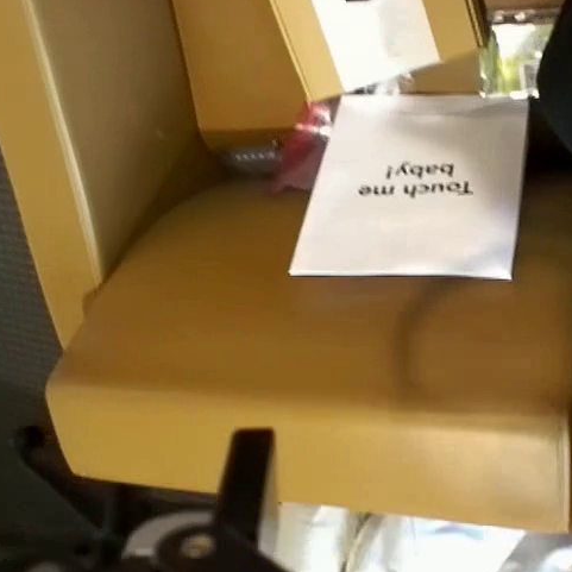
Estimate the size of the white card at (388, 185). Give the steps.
Physical size ~ 23.2 cm
Endpoints: (316, 184), (521, 188)
Apparent size = sqrt((521 - 316)**2 + (188 - 184)**2) = 205 px
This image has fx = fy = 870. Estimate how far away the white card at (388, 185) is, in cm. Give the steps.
Distance from the camera = focal length * physical size / apparent size = 870 * 23.2 / 205 = 98.5 cm
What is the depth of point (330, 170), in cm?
99.9
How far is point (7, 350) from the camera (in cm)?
206.6
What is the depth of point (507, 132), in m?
0.964
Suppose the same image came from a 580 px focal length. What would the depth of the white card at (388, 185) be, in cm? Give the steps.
Distance from the camera = focal length * physical size / apparent size = 580 * 23.2 / 205 = 65.6 cm
